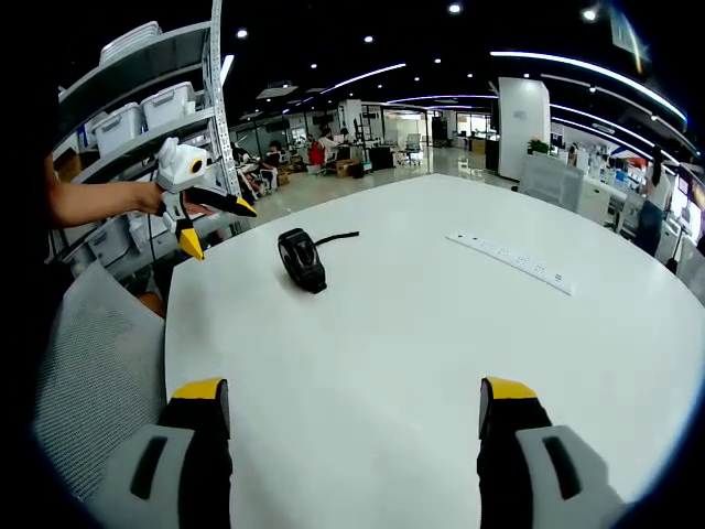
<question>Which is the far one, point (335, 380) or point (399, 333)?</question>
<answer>point (399, 333)</answer>
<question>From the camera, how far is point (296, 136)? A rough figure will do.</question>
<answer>about 534 cm</answer>
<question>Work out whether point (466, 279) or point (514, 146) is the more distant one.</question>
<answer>point (514, 146)</answer>
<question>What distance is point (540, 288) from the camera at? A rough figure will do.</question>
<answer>about 30 cm</answer>
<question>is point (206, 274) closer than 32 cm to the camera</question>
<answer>nope</answer>
